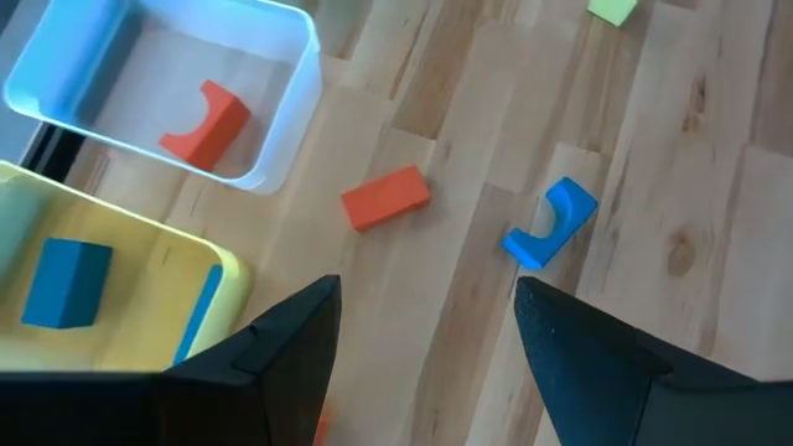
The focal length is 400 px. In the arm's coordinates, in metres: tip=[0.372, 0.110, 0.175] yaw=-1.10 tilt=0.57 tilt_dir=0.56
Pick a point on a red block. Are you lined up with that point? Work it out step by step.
Red block: at (387, 200)
Where the gripper would land: (430, 309)
Offset right in the picture ≈ -0.030 m
Offset up in the picture ≈ 0.077 m
Picture right, in the arm's axes = (cos(yaw), sin(yaw)) = (cos(-1.10), sin(-1.10)) = (0.454, -0.891)
Picture up, in the arm's axes = (-sin(yaw), cos(yaw)) = (0.891, 0.454)
Move = offset right × picture right + offset up × picture up = -0.030 × (0.454, -0.891) + 0.077 × (0.891, 0.454) = (0.055, 0.062) m
Goal = tip + move = (0.372, 0.110) + (0.055, 0.062) = (0.427, 0.172) m
Distance to move = √(0.055² + 0.062²) = 0.083 m
Lined up (within 0.02 m)? 0.083 ≥ 0.02, so no
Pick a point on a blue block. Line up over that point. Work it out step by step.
Blue block: at (68, 284)
Where the gripper would land: (430, 309)
Offset right in the picture ≈ -0.250 m
Offset up in the picture ≈ 0.017 m
Picture right, in the arm's axes = (cos(yaw), sin(yaw)) = (cos(-1.10), sin(-1.10)) = (0.454, -0.891)
Picture up, in the arm's axes = (-sin(yaw), cos(yaw)) = (0.891, 0.454)
Move = offset right × picture right + offset up × picture up = -0.250 × (0.454, -0.891) + 0.017 × (0.891, 0.454) = (-0.098, 0.230) m
Goal = tip + move = (0.372, 0.110) + (-0.098, 0.230) = (0.274, 0.340) m
Distance to move = √((-0.098)² + 0.230²) = 0.250 m
Lined up before moving (within 0.02 m)? 0.250 ≥ 0.02, so no
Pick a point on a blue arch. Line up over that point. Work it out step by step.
Blue arch: at (564, 233)
Where the gripper would land: (430, 309)
Offset right in the picture ≈ 0.089 m
Offset up in the picture ≈ 0.048 m
Picture right, in the arm's axes = (cos(yaw), sin(yaw)) = (cos(-1.10), sin(-1.10)) = (0.454, -0.891)
Picture up, in the arm's axes = (-sin(yaw), cos(yaw)) = (0.891, 0.454)
Move = offset right × picture right + offset up × picture up = 0.089 × (0.454, -0.891) + 0.048 × (0.891, 0.454) = (0.083, -0.058) m
Goal = tip + move = (0.372, 0.110) + (0.083, -0.058) = (0.455, 0.052) m
Distance to move = √(0.083² + (-0.058)²) = 0.101 m
Lined up before moving (within 0.02 m)? 0.101 ≥ 0.02, so no
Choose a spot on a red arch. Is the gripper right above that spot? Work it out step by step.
Red arch: at (205, 123)
Where the gripper would land: (430, 309)
Offset right in the picture ≈ -0.161 m
Offset up in the picture ≈ 0.133 m
Picture right, in the arm's axes = (cos(yaw), sin(yaw)) = (cos(-1.10), sin(-1.10)) = (0.454, -0.891)
Picture up, in the arm's axes = (-sin(yaw), cos(yaw)) = (0.891, 0.454)
Move = offset right × picture right + offset up × picture up = -0.161 × (0.454, -0.891) + 0.133 × (0.891, 0.454) = (0.045, 0.204) m
Goal = tip + move = (0.372, 0.110) + (0.045, 0.204) = (0.417, 0.314) m
Distance to move = √(0.045² + 0.204²) = 0.209 m
Lined up (within 0.02 m)? 0.209 ≥ 0.02, so no
